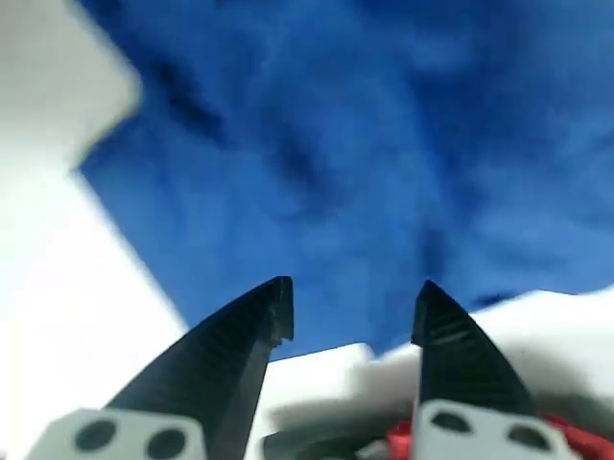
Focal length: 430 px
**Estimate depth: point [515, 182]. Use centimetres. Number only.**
15

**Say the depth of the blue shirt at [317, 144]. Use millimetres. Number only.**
150

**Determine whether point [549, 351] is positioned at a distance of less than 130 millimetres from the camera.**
no

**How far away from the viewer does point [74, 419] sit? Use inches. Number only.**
3

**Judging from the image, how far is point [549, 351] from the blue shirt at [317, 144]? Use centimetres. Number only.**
14

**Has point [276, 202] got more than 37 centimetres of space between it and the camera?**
no

